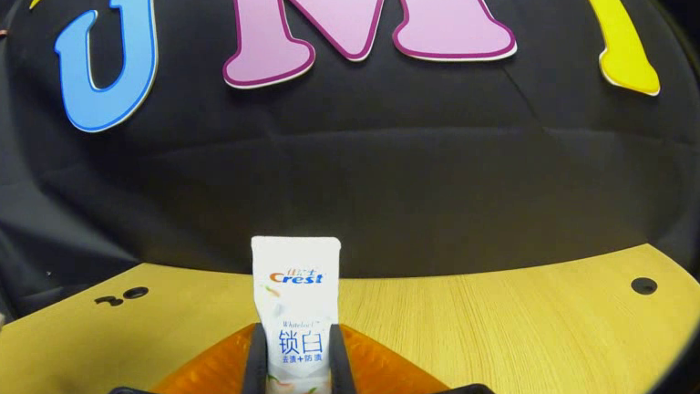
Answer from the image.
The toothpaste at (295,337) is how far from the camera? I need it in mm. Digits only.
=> 122
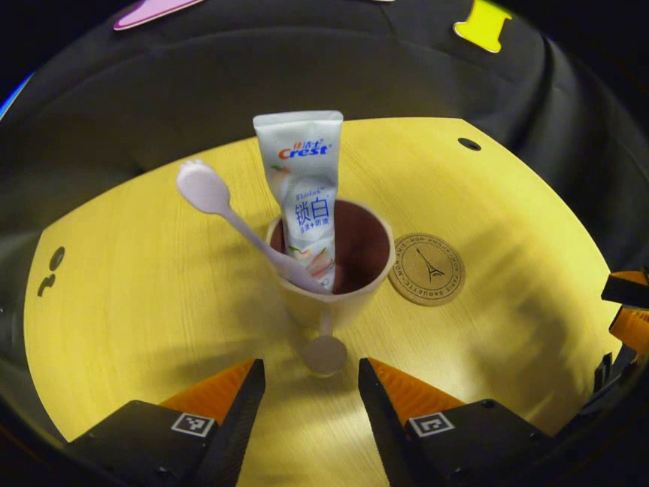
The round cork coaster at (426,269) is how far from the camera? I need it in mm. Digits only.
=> 227
